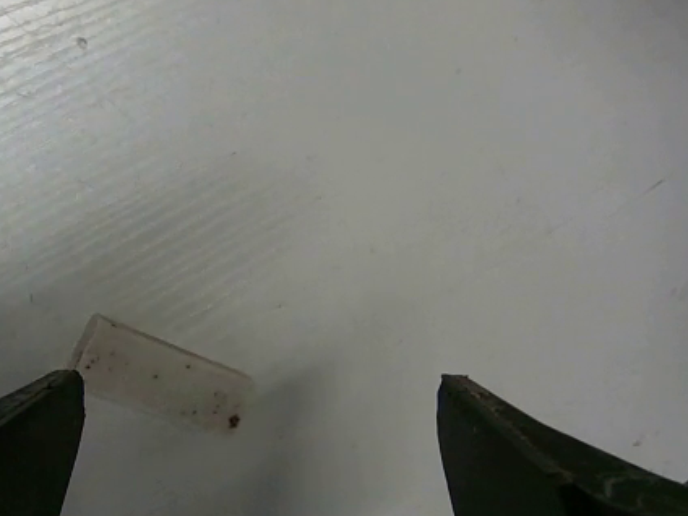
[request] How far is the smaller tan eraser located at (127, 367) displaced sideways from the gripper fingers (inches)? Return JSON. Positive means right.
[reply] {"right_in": -1.5}
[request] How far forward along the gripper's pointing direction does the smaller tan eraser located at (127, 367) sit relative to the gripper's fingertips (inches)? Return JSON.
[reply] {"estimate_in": 0.9}
